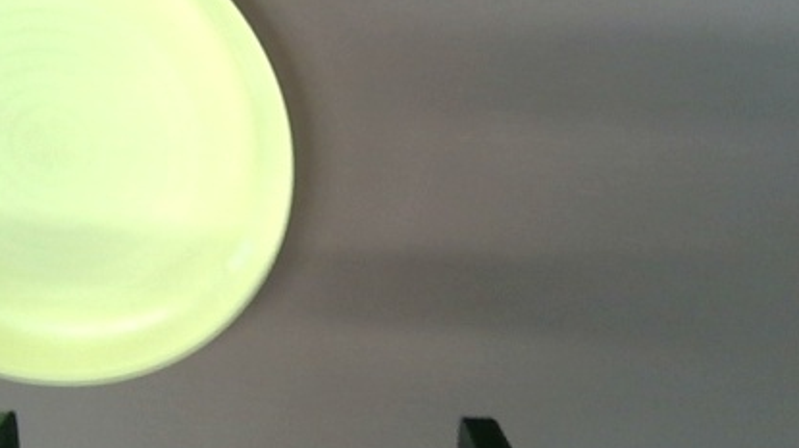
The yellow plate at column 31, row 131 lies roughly 15.9 centimeters from the fingertips.
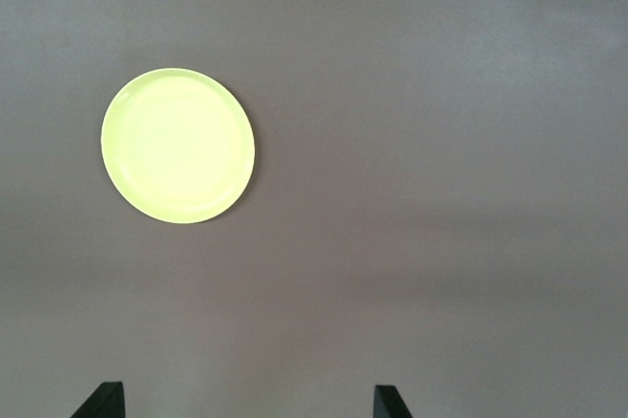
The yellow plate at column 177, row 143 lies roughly 42.0 centimeters from the fingertips.
